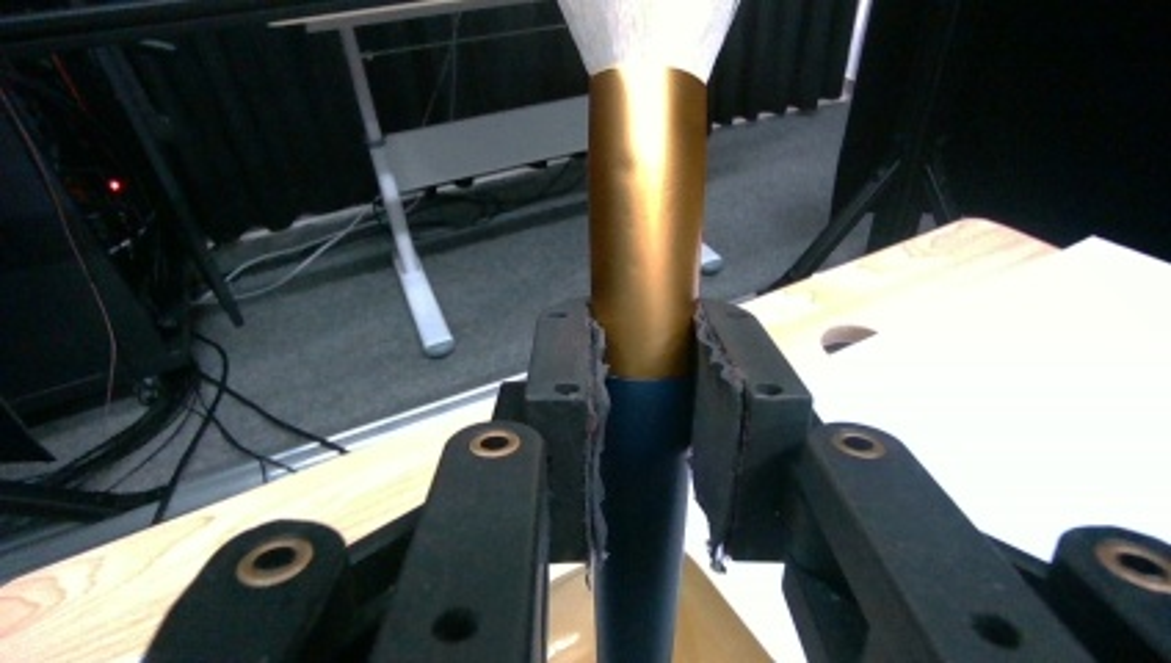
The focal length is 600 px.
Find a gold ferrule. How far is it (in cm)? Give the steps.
Pixel: (647, 100)
Edges: (647, 70), (647, 377)
Size in the image = 377 − 70 = 307 px
Physical size ≈ 4.4 cm
Depth = focal length × physical size / size in the image = 600 × 4.4 / 307 = 8.6 cm
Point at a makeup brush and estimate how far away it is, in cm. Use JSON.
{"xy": [647, 40], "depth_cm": 8.6}
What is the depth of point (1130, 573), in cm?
5.5
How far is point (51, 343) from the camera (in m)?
1.160
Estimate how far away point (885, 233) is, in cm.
145.3
